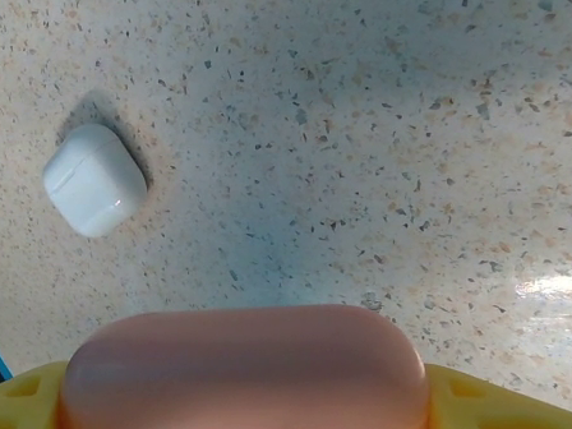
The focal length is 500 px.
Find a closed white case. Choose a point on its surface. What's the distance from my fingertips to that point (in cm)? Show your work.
Where the fingertips would meet: at (248, 395), depth ≈ 9.3 cm
Closed white case: at (95, 179), depth ≈ 21.3 cm
Forward = object depth − fingertip depth = 21.3 − 9.3 = 12.0 cm
Right of the fingertips ≈ -6.3 cm
Down from the fingertips ≈ -4.7 cm
Straight-line distance = √(forward² + right² + down²) = √(12.0² + (-6.3)² + (-4.7)²) = 14.3 cm
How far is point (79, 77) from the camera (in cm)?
21.9
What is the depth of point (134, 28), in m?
0.186
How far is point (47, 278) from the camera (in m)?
0.344
